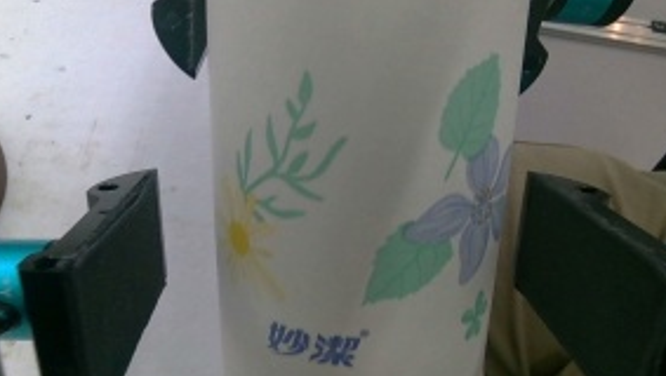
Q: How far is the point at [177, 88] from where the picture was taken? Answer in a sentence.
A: I'd estimate 25.2 centimetres.
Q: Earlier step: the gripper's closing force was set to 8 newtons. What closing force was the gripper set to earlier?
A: The gripper's closing force was set to 8 newtons.
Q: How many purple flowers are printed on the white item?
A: One purple flower
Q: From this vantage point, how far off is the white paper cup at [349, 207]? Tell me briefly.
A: Looks like 5.8 centimetres.
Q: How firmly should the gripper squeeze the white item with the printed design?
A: Gently, so it doesn't get crushed
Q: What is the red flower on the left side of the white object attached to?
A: The flower on the left side is yellow, not red, and it is printed on the white surface beside a green sprig.
